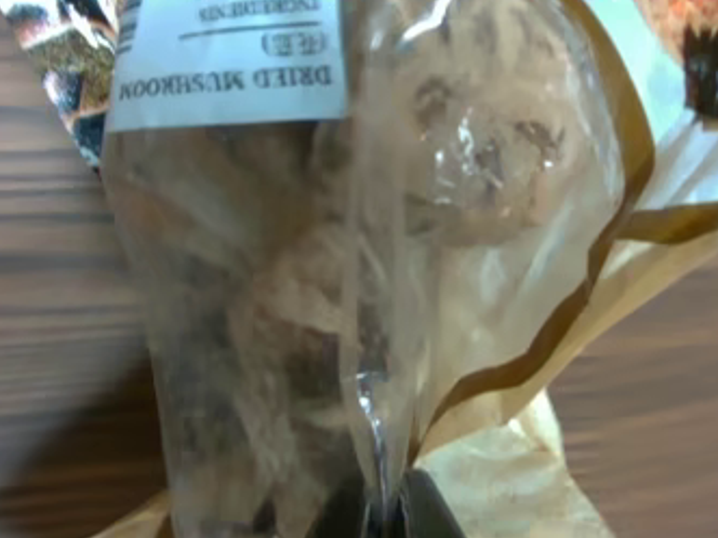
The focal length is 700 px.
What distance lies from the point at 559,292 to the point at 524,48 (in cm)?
6.1

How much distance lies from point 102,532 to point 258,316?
5.9 cm

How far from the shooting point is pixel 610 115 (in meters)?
0.174

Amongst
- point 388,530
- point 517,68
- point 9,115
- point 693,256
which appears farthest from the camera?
point 693,256

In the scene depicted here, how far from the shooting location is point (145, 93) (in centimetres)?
14.8

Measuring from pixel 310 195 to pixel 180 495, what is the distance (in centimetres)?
7.3

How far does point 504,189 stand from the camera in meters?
0.169

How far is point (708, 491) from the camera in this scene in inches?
7.73

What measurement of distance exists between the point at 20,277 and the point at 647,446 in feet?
0.533

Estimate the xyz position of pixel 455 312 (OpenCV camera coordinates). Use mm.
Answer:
(23, 10, 167)

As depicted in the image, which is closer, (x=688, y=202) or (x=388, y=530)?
(x=388, y=530)

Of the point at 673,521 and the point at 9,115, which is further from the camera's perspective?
the point at 673,521

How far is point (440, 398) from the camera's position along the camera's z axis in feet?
0.550

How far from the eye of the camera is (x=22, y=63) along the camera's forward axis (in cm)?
14.7

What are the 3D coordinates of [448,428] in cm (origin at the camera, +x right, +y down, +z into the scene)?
(2.2, 3.9, 17.0)

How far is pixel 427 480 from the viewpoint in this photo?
8.8cm

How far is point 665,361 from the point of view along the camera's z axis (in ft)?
0.622

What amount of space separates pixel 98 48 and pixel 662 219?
0.473 feet

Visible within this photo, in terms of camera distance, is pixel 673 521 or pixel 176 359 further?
pixel 673 521

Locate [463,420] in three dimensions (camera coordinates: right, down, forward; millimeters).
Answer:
(26, 37, 171)

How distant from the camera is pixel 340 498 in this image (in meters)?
0.082

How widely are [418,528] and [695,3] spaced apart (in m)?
0.159

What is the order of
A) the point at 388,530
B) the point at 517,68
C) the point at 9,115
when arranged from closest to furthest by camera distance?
the point at 388,530 → the point at 9,115 → the point at 517,68
